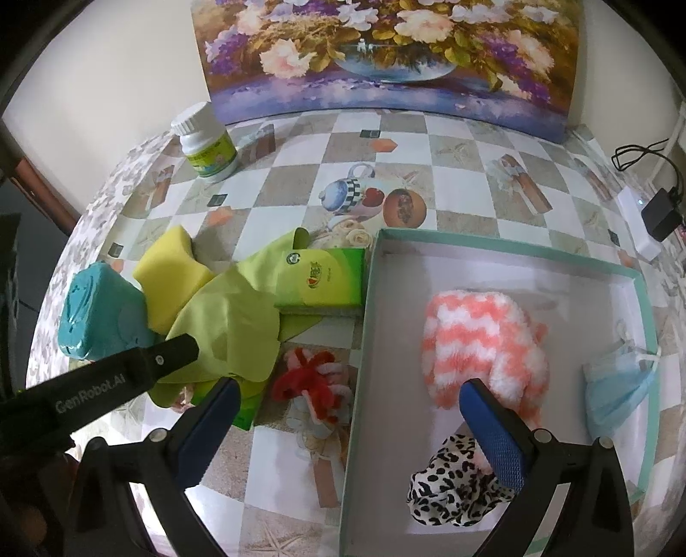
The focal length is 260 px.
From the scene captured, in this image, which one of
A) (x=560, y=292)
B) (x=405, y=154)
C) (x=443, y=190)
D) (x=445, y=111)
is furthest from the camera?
(x=445, y=111)

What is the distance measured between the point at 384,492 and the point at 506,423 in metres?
0.112

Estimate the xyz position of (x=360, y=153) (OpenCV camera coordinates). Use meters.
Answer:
(0.015, -0.172, 0.270)

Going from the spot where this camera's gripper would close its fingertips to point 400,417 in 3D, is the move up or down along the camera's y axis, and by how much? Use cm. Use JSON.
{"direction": "down", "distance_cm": 4.0}

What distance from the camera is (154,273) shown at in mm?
201

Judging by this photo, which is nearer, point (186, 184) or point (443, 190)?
point (443, 190)

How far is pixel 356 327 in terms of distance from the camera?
0.634ft

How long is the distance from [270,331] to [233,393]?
3.40 inches

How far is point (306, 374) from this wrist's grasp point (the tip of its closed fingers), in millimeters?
43

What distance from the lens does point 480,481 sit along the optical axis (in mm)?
108

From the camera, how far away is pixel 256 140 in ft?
1.032

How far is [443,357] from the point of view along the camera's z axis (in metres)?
0.135

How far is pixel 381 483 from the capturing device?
0.143 m

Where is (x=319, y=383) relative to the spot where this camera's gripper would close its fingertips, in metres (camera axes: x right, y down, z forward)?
(-0.018, 0.014, 0.029)

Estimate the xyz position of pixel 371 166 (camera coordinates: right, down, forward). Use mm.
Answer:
(26, -147, 258)

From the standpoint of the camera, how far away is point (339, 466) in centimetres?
15.5

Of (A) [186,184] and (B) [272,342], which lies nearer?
(B) [272,342]

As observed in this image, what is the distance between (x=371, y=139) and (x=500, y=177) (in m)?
0.161

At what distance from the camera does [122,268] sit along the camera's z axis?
25.0 centimetres

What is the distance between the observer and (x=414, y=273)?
19.9 cm

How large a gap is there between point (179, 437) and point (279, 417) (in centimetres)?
11.5

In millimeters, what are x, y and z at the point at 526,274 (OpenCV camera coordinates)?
(154, -24, 187)

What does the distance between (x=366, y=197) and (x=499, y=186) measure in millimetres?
148

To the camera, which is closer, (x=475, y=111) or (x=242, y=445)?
(x=242, y=445)

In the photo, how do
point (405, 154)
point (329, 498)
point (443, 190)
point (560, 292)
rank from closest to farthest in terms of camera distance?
point (329, 498) → point (560, 292) → point (443, 190) → point (405, 154)

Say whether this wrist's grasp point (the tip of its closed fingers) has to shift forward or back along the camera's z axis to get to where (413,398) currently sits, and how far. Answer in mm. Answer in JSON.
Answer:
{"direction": "forward", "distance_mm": 35}

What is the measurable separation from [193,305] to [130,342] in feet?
0.266
